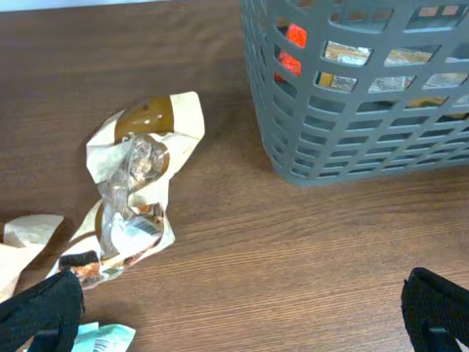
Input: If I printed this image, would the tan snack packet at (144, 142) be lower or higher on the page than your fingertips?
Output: higher
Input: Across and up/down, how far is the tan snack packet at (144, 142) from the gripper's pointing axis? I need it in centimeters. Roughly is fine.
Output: 11 centimetres to the left, 4 centimetres down
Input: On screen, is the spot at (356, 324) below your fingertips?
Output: yes
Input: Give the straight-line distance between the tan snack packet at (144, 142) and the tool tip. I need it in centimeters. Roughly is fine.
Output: 25 centimetres
